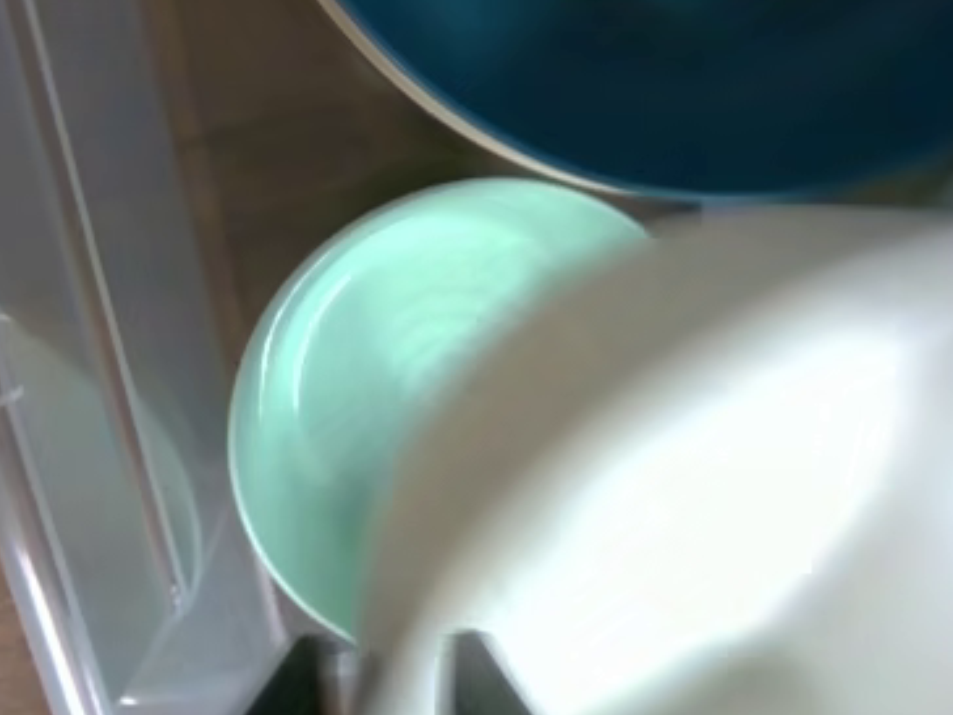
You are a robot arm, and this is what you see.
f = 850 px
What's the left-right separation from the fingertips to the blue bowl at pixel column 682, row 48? Right 7.1 centimeters.
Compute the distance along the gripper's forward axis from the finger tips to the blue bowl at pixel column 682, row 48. 15.3 centimeters.
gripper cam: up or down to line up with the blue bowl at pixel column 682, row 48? Up.
